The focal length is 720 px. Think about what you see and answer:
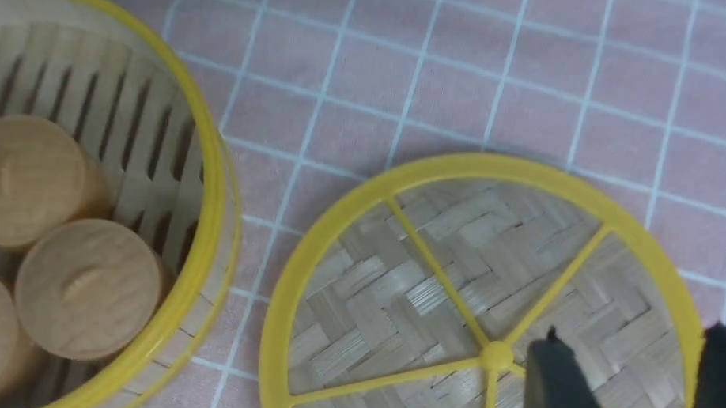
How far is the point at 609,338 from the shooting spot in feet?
1.158

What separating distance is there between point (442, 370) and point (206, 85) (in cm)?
21.5

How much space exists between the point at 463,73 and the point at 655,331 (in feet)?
0.584

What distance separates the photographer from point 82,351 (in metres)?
0.310

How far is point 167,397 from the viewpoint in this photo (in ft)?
1.221

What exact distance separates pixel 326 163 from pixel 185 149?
79mm

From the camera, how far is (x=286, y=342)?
0.361 m

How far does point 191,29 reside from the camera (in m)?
0.434

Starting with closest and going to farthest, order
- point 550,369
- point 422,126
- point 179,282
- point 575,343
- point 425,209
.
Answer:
1. point 550,369
2. point 179,282
3. point 575,343
4. point 425,209
5. point 422,126

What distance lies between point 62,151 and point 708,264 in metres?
0.339

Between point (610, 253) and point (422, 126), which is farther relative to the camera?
point (422, 126)

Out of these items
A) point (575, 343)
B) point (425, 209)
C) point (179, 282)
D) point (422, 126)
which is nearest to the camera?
point (179, 282)

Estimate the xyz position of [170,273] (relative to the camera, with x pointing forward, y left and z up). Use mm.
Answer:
(341, 92, -33)

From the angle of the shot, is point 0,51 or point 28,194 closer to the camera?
point 28,194

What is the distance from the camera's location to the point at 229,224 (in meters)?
0.364

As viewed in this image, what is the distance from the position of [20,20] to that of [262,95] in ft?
0.452

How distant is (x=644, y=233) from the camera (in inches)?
14.94

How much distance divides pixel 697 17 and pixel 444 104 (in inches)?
6.40

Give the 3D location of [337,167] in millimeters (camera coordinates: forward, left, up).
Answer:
(410, 15, 21)

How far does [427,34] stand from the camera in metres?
0.433

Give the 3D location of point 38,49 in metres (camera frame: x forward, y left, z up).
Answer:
(0.402, 0.181, 0.086)

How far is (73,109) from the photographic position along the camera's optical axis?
390mm

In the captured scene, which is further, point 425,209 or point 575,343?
point 425,209
